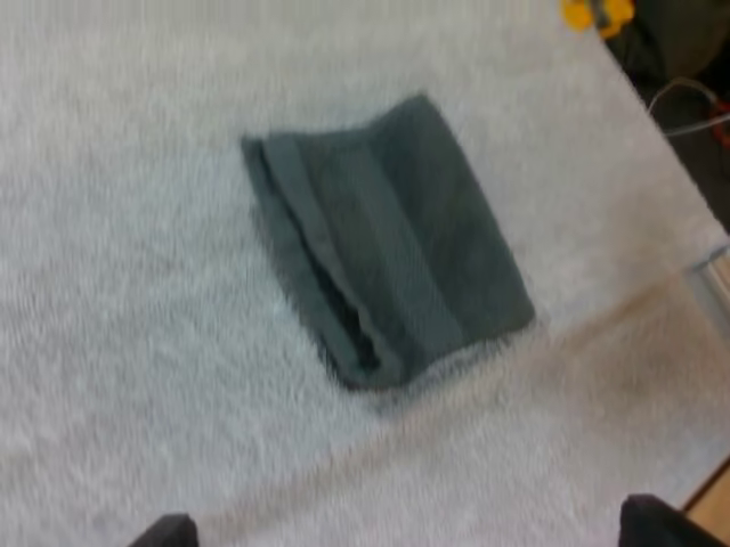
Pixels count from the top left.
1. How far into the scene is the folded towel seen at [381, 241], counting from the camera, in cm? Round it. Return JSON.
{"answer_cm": 40}
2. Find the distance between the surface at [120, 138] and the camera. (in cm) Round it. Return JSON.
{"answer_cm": 34}
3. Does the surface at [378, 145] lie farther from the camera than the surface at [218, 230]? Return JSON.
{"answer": true}
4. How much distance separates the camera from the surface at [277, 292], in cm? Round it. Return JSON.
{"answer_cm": 35}
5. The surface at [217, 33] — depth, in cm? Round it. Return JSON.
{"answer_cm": 38}
